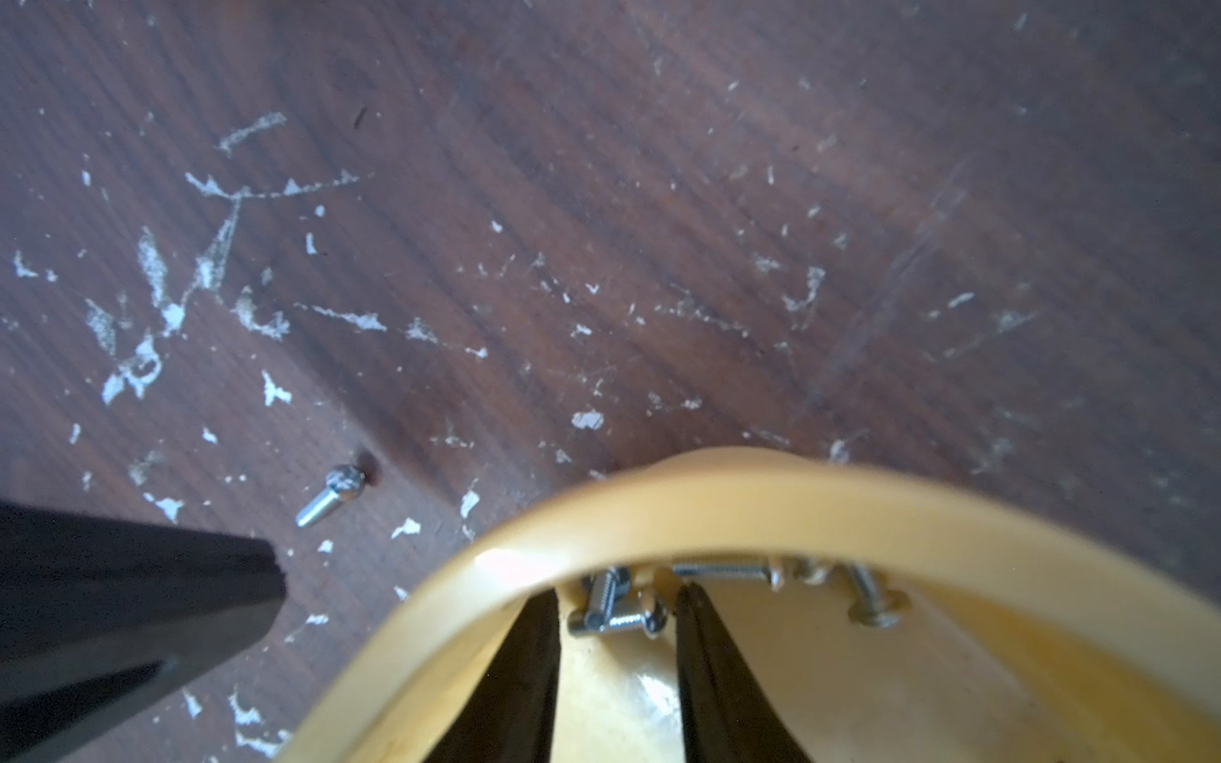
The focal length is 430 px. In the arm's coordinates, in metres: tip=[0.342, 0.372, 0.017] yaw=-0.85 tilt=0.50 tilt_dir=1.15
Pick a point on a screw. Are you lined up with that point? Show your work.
Screw: pixel (879, 605)
Spot straight below the gripper: (613, 617)
Offset right in the picture ≈ 0.055 m
Offset up in the picture ≈ 0.008 m
Picture right, in the arm's axes = (cos(yaw), sin(yaw)) = (cos(-0.85), sin(-0.85)) = (0.660, -0.751)
Picture up, in the arm's axes = (-sin(yaw), cos(yaw)) = (0.751, 0.660)
Move = offset right × picture right + offset up × picture up = 0.055 × (0.660, -0.751) + 0.008 × (0.751, 0.660) = (0.042, -0.036) m
Target = tip + move = (0.342, 0.372) + (0.042, -0.036) = (0.384, 0.336) m
Length of the move = √(0.042² + (-0.036)²) = 0.055 m
Lined up (within 0.02 m)? 0.055 ≥ 0.02, so no
